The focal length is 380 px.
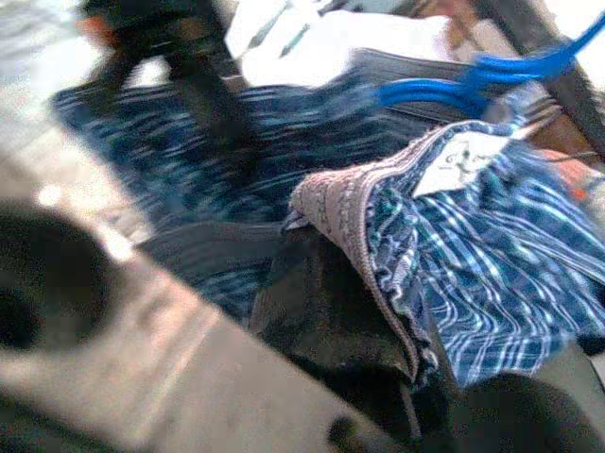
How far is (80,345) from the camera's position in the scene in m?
0.045

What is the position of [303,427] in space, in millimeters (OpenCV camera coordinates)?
(0, 26, 48)

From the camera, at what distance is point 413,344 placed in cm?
5.6

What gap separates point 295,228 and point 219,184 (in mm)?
138

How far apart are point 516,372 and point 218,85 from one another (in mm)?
188

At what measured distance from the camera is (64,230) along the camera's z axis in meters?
0.044

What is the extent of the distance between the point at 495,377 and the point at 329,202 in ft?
0.122

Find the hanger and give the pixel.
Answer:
(472, 85)

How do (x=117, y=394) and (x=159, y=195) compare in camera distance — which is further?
(x=159, y=195)

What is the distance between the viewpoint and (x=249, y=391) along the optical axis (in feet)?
0.153

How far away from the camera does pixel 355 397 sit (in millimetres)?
56

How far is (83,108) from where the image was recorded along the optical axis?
7.20 inches

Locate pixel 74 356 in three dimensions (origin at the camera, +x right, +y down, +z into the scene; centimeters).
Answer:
(-2.7, 1.6, 4.6)

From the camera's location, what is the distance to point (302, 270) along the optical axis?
0.211ft

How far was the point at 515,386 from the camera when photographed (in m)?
0.044

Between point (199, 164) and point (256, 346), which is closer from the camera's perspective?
point (256, 346)

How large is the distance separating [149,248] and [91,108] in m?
0.077
